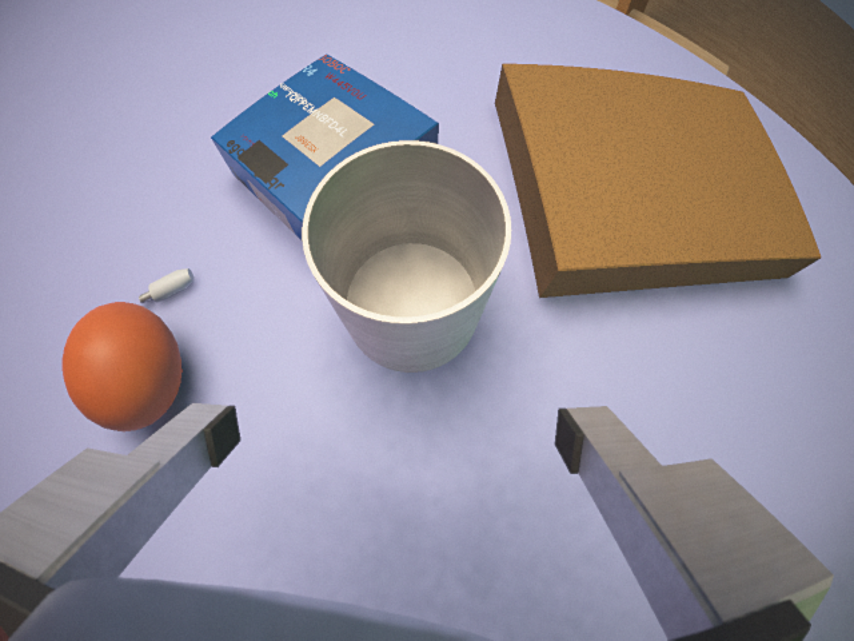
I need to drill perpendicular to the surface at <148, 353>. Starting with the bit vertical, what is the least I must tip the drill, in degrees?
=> 62 degrees
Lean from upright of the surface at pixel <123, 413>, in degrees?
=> 26 degrees
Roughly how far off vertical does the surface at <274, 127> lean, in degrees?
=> 90 degrees
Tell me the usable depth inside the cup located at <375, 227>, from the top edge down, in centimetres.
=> 8.3 cm
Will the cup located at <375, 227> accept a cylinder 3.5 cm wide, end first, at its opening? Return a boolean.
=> true
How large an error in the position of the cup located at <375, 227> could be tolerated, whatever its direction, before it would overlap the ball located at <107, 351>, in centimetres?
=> 8.6 cm
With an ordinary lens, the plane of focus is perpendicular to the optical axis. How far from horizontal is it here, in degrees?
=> 17 degrees
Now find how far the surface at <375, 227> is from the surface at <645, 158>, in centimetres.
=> 15.9 cm
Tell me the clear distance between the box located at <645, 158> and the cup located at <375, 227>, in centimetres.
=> 3.4 cm
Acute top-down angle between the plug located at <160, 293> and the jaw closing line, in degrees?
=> 24 degrees
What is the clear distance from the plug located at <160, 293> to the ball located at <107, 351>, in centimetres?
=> 1.9 cm
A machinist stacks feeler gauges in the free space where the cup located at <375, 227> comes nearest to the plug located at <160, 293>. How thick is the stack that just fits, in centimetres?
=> 9.4 cm
